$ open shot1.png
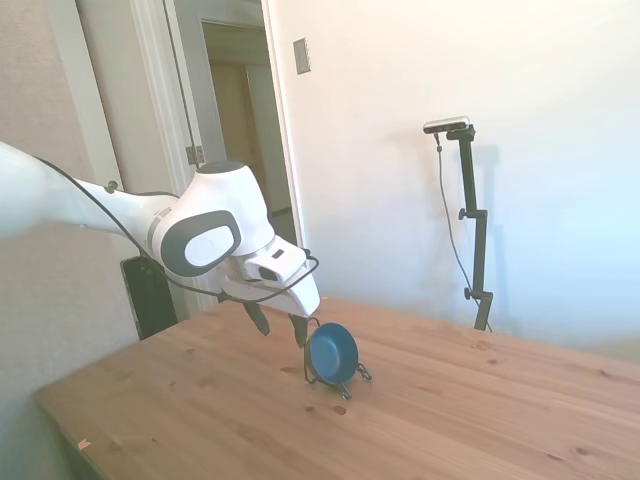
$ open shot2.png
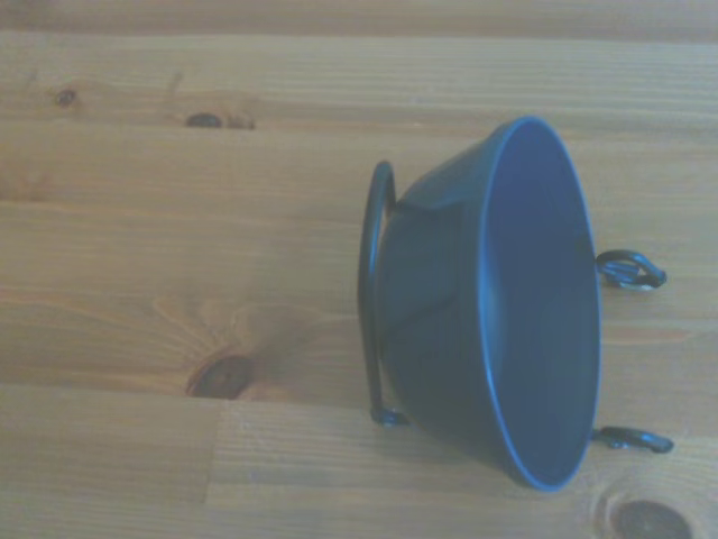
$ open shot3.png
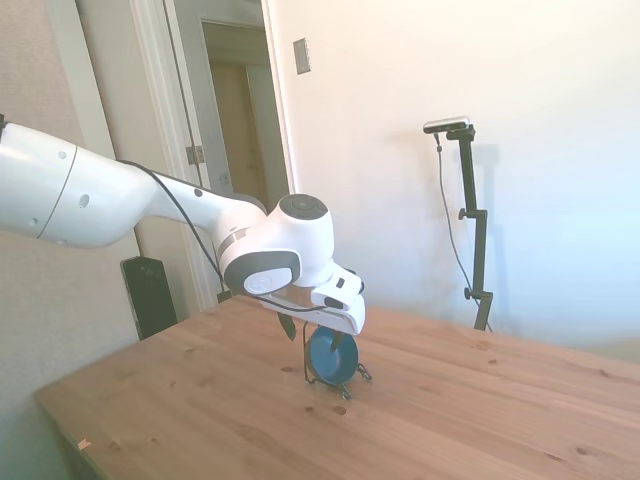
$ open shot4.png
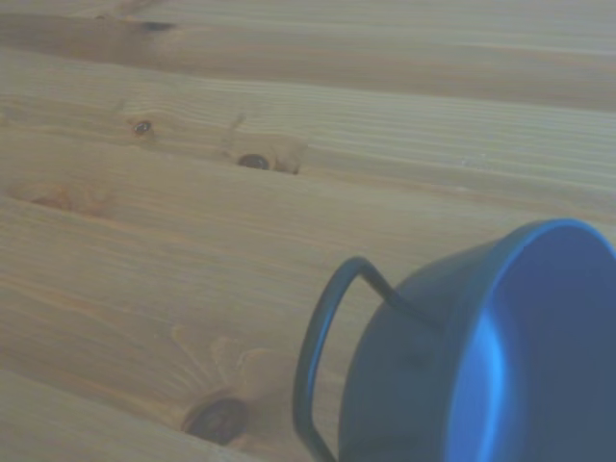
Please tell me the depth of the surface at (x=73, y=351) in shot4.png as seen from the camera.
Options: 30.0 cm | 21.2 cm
30.0 cm
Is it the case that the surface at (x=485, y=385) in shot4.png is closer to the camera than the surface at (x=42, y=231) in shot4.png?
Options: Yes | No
Yes
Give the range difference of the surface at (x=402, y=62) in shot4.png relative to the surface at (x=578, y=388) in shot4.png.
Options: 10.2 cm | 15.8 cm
10.2 cm
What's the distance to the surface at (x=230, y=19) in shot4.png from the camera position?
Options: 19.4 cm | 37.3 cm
37.3 cm
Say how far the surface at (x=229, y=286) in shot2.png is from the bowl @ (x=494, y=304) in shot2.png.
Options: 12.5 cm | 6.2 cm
12.5 cm
